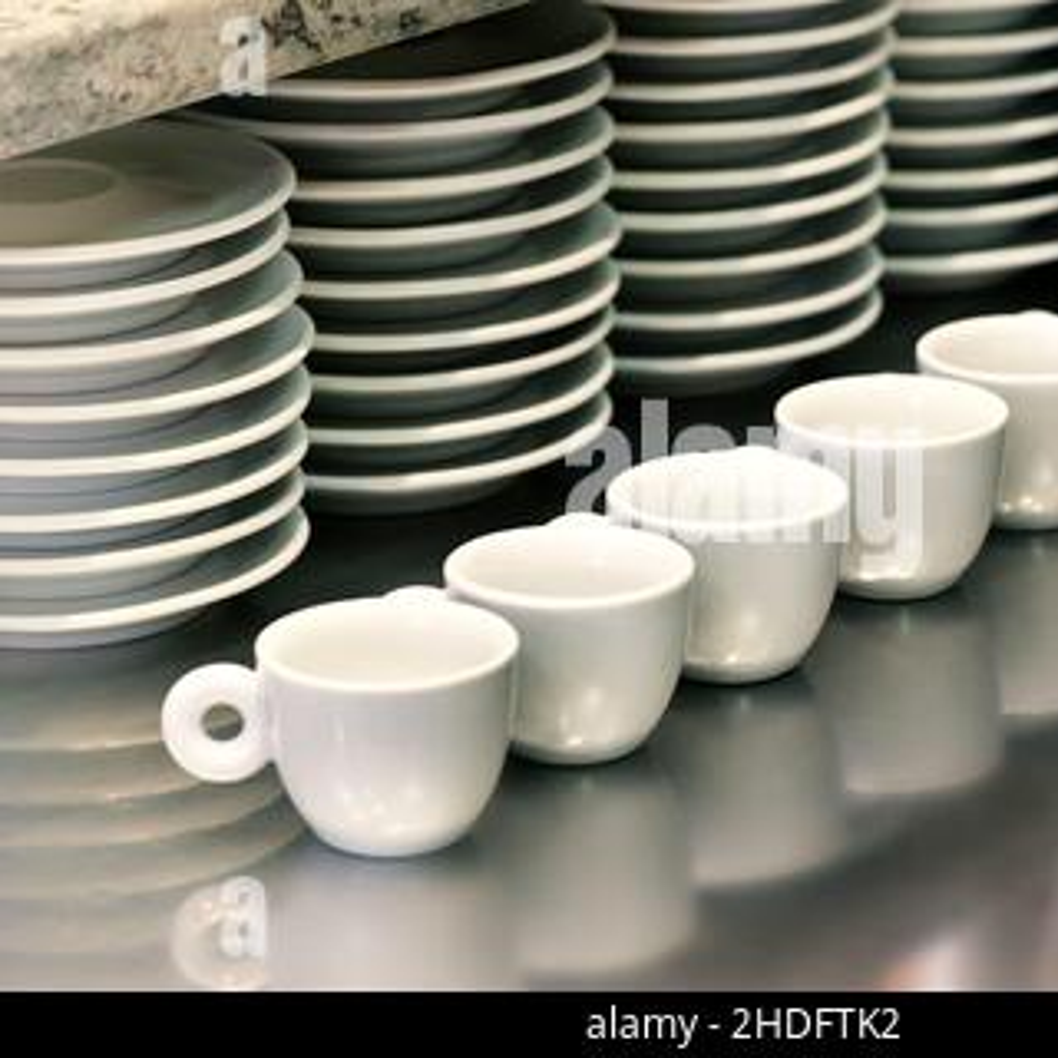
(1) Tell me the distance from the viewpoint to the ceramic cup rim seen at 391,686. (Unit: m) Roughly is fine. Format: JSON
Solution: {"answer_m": 1.18}
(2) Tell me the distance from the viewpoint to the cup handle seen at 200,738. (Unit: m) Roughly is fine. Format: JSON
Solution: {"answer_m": 1.22}
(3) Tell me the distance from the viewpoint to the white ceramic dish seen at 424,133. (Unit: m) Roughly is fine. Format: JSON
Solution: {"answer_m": 1.37}
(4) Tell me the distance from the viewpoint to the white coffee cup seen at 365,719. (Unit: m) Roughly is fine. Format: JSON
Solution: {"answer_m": 1.18}
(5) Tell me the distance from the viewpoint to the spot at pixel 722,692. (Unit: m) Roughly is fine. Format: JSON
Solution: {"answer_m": 1.31}
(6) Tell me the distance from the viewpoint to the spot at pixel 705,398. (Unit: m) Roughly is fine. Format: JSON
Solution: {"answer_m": 1.53}
